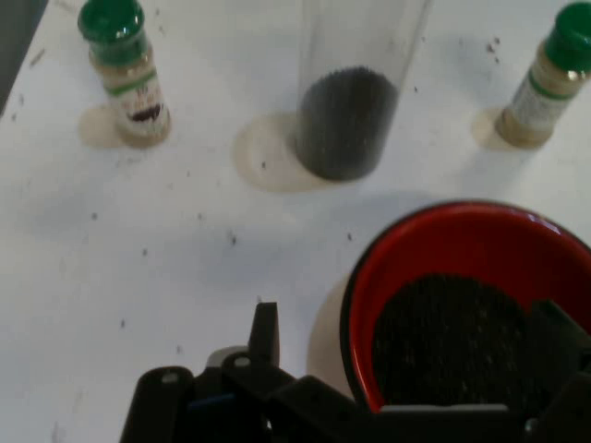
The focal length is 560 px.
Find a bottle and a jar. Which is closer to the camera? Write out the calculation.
Bottle: pixel (548, 82), depth ≈ 35.3 cm
Jar: pixel (349, 101), depth ≈ 31.5 cm
Comparison: 31.5 < 35.3
Closer: jar
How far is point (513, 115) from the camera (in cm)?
39.2
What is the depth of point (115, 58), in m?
0.325
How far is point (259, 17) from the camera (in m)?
0.456
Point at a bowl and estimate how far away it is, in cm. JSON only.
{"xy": [462, 226], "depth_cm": 32.3}
